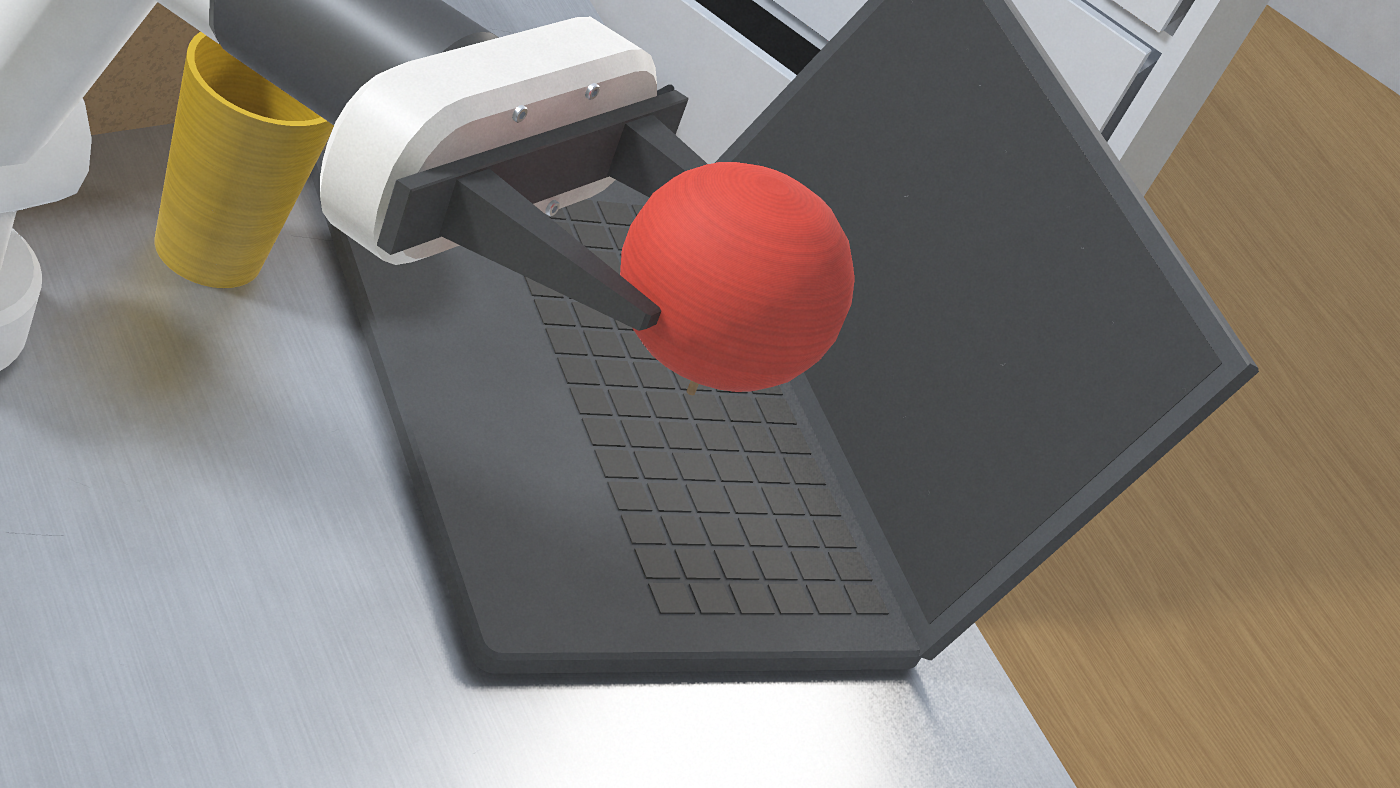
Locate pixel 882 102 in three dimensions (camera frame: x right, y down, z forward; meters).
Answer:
(0.086, -0.138, 1.119)

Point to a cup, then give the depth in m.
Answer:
(231,168), 0.970 m

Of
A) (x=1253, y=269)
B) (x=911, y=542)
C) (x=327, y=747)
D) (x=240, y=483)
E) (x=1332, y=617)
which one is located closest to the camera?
(x=327, y=747)

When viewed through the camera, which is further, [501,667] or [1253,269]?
[1253,269]

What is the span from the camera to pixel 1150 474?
2.585 metres

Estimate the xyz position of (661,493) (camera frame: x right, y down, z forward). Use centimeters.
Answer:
(-1.6, 4.3, 101.4)

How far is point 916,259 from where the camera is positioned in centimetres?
107.4

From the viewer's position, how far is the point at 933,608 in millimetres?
1007

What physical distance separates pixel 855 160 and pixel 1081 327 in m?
0.173

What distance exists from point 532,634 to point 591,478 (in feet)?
0.332

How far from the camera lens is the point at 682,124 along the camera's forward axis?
6.407ft

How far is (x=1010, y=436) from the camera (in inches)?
39.56

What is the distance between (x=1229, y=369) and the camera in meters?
0.937

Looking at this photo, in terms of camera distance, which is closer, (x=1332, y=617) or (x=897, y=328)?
(x=897, y=328)

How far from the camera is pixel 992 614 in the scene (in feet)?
7.563

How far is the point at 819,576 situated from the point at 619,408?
0.116m

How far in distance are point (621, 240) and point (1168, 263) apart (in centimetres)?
28.4

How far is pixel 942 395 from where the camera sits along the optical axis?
3.408 feet
